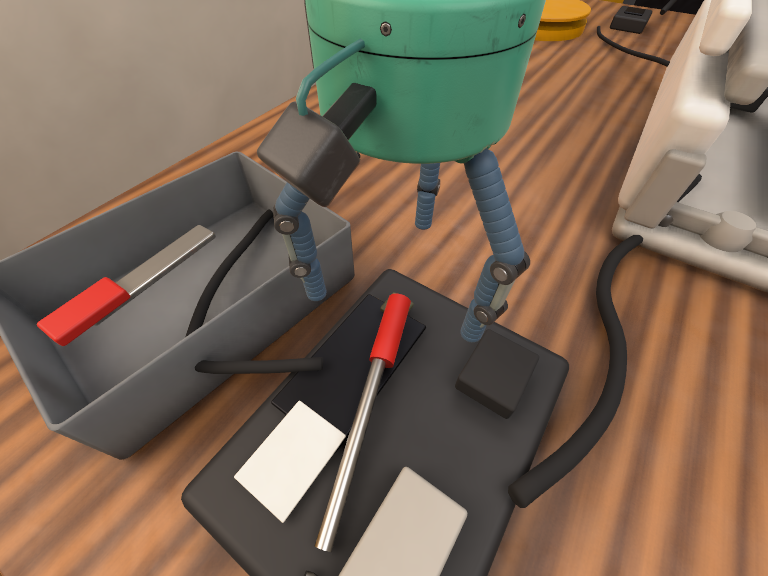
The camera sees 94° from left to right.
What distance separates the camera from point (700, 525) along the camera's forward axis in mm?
297

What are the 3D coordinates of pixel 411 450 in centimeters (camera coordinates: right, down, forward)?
(2.1, 12.7, 28.0)

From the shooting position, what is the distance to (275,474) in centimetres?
26.2

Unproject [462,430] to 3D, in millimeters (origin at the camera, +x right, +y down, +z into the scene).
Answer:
(63, 115, 289)

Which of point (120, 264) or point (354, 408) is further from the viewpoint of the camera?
point (120, 264)

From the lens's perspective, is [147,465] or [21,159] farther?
[21,159]

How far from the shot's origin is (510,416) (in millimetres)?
297

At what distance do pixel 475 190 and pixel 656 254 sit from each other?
17.74 inches

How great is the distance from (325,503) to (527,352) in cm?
20.0

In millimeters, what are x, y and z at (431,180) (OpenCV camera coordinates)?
(39, -89, 297)

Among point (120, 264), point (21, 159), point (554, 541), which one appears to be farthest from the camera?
point (21, 159)

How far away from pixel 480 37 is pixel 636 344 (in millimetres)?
403

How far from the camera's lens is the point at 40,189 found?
40.77 inches

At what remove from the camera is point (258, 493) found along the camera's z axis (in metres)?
0.255

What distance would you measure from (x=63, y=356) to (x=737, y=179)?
92.7 centimetres

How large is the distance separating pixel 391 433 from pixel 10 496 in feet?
1.089

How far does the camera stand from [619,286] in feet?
1.491

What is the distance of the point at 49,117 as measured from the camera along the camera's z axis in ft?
3.232

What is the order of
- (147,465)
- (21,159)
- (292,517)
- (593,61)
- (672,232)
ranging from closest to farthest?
(292,517) → (147,465) → (672,232) → (593,61) → (21,159)

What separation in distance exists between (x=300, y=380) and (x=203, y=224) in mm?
310

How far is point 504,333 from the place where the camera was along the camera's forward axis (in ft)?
1.136

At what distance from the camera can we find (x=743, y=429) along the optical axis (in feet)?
1.132

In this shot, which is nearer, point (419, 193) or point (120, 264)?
point (419, 193)
